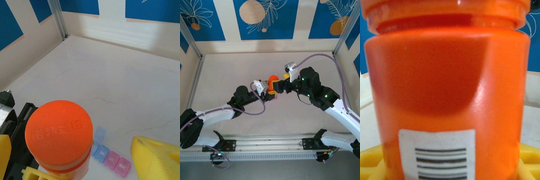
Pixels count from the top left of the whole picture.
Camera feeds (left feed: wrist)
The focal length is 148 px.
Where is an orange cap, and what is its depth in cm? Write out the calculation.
Pixel: (59, 131)
Edge pixels: (25, 134), (92, 134)
Span in pixels = 92 − 25 = 67 px
True span ≈ 4.7 cm
Depth = focal length × true span / span in pixels = 148 × 4.7 / 67 = 10.4 cm
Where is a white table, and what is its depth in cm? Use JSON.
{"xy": [129, 82], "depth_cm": 53.3}
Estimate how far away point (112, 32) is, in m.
0.679
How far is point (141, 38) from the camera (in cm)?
59.8
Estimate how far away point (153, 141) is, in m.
0.081
